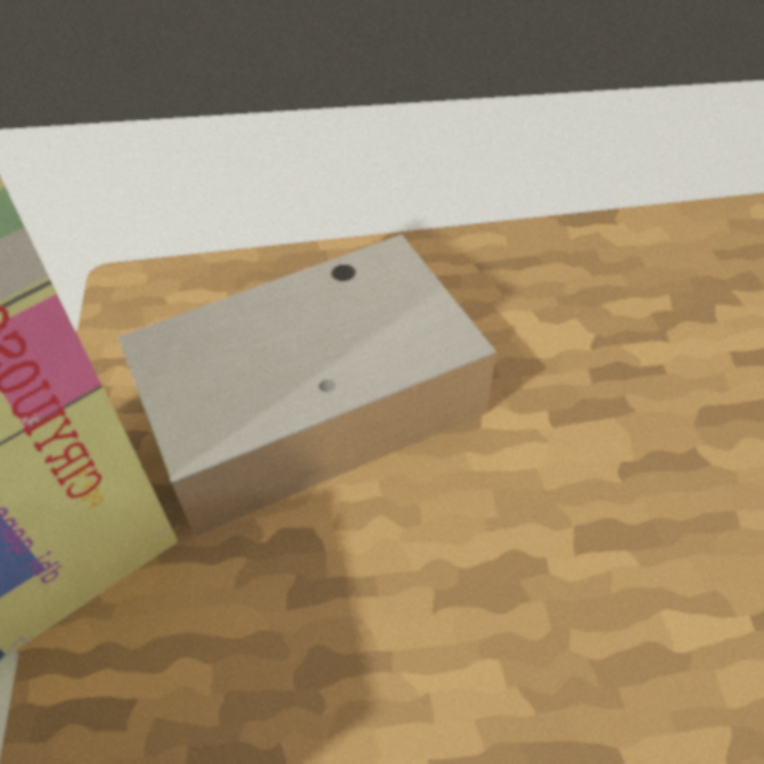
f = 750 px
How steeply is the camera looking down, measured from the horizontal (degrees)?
51
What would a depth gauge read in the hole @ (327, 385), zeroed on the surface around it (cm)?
0.4
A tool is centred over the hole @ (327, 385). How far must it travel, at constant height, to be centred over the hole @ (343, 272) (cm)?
6.8
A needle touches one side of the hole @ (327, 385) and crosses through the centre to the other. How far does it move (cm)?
0.7
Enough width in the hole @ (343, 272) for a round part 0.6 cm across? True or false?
true
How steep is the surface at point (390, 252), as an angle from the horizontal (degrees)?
0
